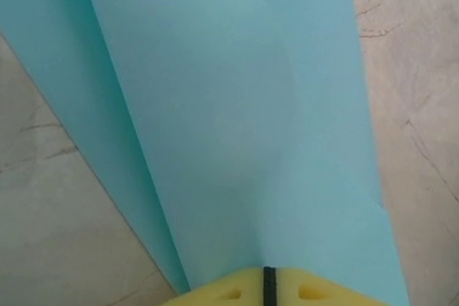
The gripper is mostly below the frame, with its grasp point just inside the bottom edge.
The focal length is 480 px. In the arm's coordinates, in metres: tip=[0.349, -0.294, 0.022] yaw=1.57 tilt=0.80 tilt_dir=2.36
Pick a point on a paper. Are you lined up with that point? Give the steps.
Paper: at (191, 49)
Spot straight below the gripper: (258, 289)
Offset right in the picture ≈ -0.018 m
Offset up in the picture ≈ 0.046 m
Picture right, in the arm's axes = (cos(yaw), sin(yaw)) = (cos(1.57), sin(1.57)) = (0.001, 1.000)
Picture up, in the arm's axes = (-sin(yaw), cos(yaw)) = (-1.000, 0.001)
Move = offset right × picture right + offset up × picture up = -0.018 × (0.001, 1.000) + 0.046 × (-1.000, 0.001) = (-0.046, -0.018) m
New position = tip + move = (0.349, -0.294) + (-0.046, -0.018) = (0.303, -0.312) m
Length of the move = √((-0.046)² + (-0.018)²) = 0.049 m
Lined up (within 0.02 m)? 0.049 ≥ 0.02, so no
